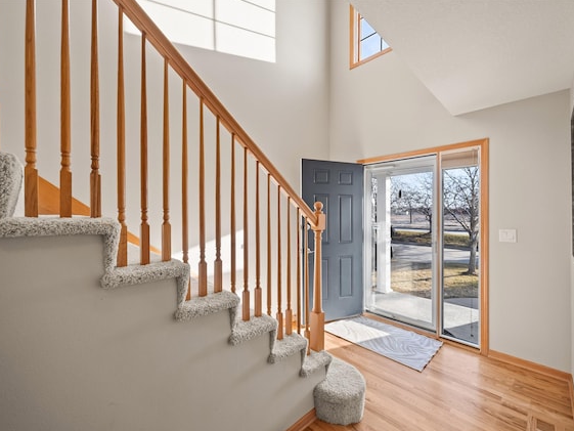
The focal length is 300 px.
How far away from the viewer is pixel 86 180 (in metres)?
2.44

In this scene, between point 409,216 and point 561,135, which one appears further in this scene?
point 409,216

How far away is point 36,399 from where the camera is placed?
92 centimetres

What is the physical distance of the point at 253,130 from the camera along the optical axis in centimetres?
346

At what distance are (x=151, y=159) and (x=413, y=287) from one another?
3.22 metres

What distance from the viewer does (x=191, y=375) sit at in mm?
1345

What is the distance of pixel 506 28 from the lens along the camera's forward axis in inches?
63.6

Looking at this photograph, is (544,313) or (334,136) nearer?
(544,313)

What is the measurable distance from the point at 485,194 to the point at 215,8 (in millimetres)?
3264

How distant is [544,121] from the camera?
257 cm

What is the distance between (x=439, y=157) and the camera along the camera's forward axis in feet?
10.7

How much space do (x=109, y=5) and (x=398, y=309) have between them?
429 cm

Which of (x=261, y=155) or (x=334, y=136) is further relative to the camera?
(x=334, y=136)

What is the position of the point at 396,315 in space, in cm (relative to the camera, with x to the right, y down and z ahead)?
(137, 125, 380)

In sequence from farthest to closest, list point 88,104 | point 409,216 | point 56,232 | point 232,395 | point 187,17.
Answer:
1. point 409,216
2. point 187,17
3. point 88,104
4. point 232,395
5. point 56,232

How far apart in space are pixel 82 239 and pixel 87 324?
29 centimetres

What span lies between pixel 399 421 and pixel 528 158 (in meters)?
2.40

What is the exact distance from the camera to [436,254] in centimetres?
335

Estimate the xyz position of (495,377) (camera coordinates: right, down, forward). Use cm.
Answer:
(174, 135, 254)

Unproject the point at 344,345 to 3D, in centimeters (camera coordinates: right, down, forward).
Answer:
(59, 135, 315)

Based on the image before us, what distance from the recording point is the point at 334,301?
12.4 feet

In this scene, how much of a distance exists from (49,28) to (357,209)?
346 cm

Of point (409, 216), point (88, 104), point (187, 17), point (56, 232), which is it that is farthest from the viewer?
point (409, 216)
